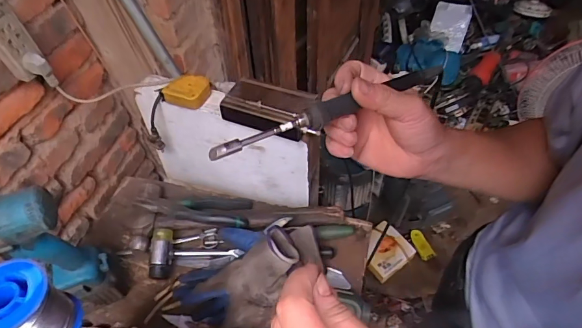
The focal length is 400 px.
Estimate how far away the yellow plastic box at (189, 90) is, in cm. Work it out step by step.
Opposite edges: (161, 92), (211, 92)
True size across the view ≈ 9.1 cm
Size in the image = 211 − 161 = 50 px
Depth = focal length × true size / size in the image = 400 × 9.1 / 50 = 72.8 cm
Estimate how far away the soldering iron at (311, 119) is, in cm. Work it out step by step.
Opposite edges: (213, 161), (435, 66)
True size across the view ≈ 20.4 cm
Size in the image = √((435 − 213)² + (161 − 66)²) = 241 px
Depth = focal length × true size / size in the image = 400 × 20.4 / 241 = 33.9 cm
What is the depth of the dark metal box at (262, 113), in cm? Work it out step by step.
Opposite edges: (220, 109), (302, 133)
True size across the view ≈ 14.5 cm
Size in the image = √((302 − 220)² + (133 − 109)²) = 85 px
Depth = focal length × true size / size in the image = 400 × 14.5 / 85 = 68.2 cm
